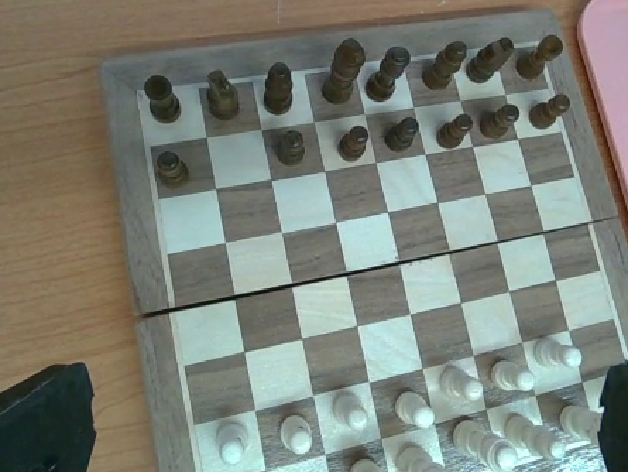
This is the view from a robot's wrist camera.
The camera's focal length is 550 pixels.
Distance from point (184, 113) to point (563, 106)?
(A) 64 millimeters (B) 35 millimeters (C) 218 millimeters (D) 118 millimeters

C

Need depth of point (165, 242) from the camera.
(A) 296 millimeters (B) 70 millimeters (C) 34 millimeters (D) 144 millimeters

A

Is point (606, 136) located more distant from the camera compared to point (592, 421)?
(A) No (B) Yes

B

